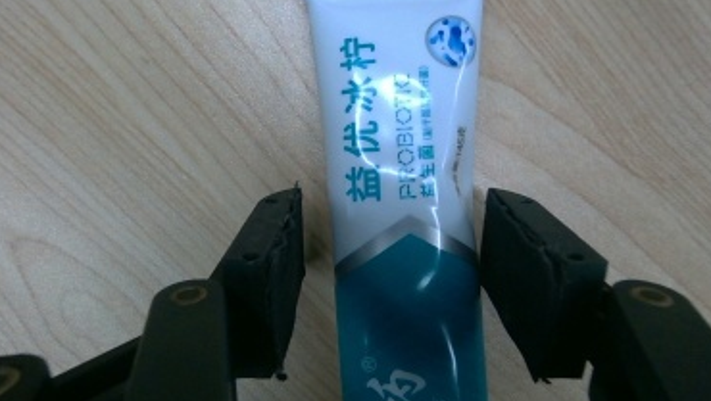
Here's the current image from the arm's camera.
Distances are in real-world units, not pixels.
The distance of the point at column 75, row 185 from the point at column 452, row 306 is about 101 mm.
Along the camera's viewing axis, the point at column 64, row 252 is 112 mm out.
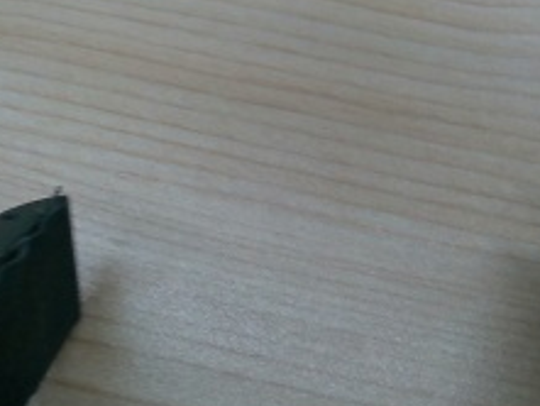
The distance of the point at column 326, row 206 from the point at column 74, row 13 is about 81 mm.
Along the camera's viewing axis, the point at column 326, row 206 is 110 mm out.
